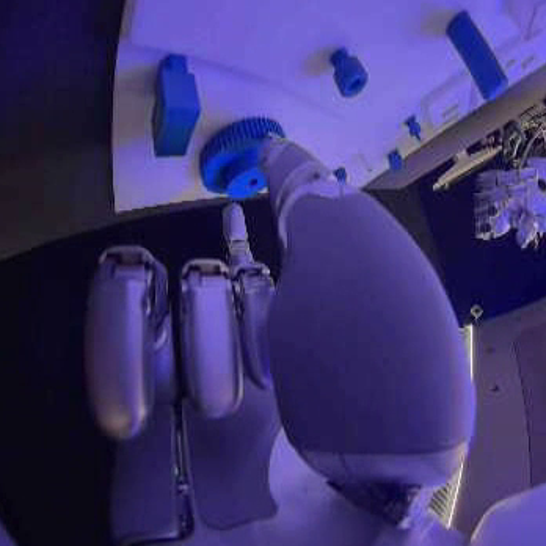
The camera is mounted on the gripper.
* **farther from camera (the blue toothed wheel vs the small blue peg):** the blue toothed wheel
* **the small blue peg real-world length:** 1.8cm
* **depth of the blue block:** 5.4cm
